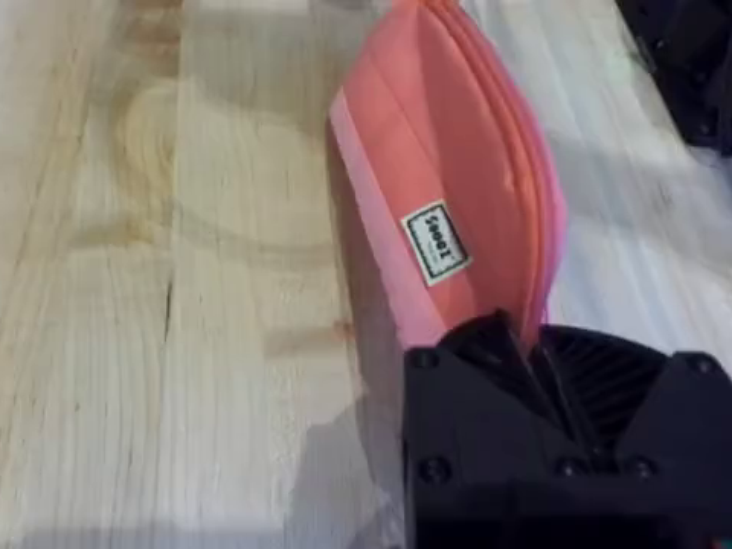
- I need to know which is nearer the camera, point (409, 232) or point (561, 54).
- Point (409, 232).
- Please report the distance between the lens and point (229, 192).
- 30.9cm.
- If you measured straight from point (229, 192) to point (561, 54) with a ruler, what would you get?
- 29.4cm.
- What is the distance between point (586, 224) and point (409, 232), measured point to point?
- 18.7cm.
- From point (224, 389), how far is point (375, 343)?
- 7.6cm.
- Find the distance between point (224, 389) and the camera.
- 26.0cm.
- Hey, which is nearer the camera, point (375, 343) or point (586, 224)?
- Point (375, 343).
- Tell me the distance between the camera and point (98, 112).
- 31.4cm.
